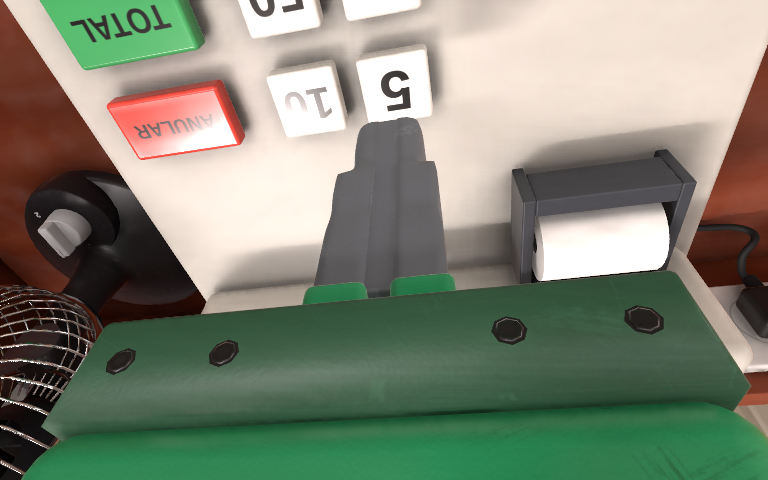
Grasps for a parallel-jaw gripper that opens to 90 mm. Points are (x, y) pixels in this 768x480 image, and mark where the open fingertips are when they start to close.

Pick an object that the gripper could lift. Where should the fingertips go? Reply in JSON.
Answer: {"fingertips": [[127, 148], [246, 81]]}

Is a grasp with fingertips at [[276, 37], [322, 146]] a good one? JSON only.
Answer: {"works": true}

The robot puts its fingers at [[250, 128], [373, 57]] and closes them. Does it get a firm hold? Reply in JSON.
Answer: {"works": false, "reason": "blocked"}

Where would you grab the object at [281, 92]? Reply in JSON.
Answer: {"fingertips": [[271, 8], [345, 163]]}

